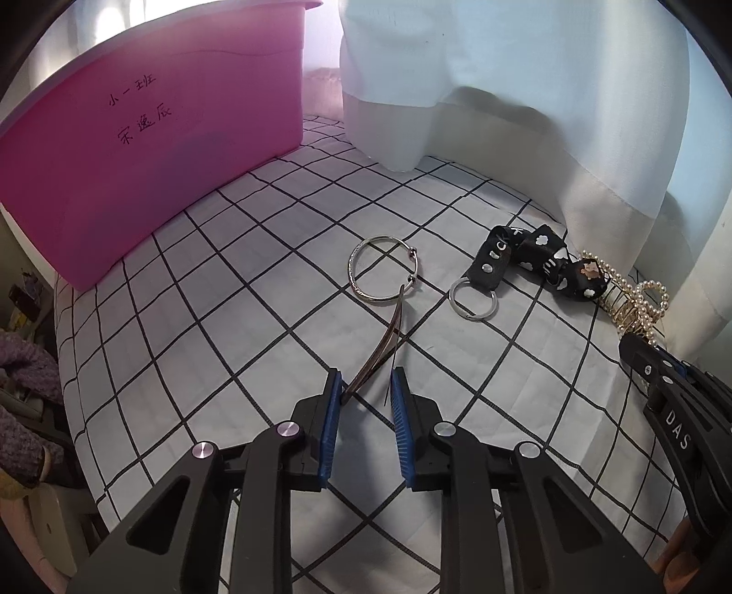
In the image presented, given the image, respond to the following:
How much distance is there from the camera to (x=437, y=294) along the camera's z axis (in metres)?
0.161

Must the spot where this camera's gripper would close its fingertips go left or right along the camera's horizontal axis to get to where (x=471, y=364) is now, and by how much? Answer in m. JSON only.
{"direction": "right", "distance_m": 0.054}

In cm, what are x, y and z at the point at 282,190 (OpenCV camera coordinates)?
(-7.6, -10.3, 22.9)

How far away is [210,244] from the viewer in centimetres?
19.0

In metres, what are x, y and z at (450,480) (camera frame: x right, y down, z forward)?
(0.020, 0.043, 0.057)

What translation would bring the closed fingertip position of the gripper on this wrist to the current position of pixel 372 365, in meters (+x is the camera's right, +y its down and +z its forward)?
(0.003, -0.005, 0.006)

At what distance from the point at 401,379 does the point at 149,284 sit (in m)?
0.195

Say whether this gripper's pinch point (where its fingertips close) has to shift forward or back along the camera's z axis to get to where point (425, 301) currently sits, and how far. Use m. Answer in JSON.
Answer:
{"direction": "forward", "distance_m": 0.028}

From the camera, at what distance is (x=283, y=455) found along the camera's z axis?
0.067m

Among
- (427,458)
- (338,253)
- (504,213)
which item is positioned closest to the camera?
(427,458)

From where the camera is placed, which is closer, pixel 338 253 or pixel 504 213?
pixel 338 253

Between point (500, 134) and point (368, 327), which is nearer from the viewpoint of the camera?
point (368, 327)

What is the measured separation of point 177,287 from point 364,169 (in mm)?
194

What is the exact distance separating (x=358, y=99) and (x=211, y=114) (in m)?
0.137

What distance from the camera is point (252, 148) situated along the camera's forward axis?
0.235 metres

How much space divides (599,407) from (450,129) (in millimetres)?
285

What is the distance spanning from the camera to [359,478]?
0.344 ft

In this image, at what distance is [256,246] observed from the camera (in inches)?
7.34

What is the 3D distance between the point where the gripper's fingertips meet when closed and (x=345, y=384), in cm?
1.1

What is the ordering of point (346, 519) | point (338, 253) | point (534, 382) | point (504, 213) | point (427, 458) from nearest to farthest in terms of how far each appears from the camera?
point (427, 458) < point (346, 519) < point (534, 382) < point (338, 253) < point (504, 213)

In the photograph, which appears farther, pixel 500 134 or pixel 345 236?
pixel 500 134

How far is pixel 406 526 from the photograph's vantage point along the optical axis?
0.298 ft

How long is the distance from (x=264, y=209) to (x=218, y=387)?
14.9 cm

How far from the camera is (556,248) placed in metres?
0.151

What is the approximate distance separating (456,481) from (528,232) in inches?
6.50

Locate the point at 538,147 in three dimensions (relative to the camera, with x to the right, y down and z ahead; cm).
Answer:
(16.3, -15.1, 19.9)

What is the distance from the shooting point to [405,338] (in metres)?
0.145
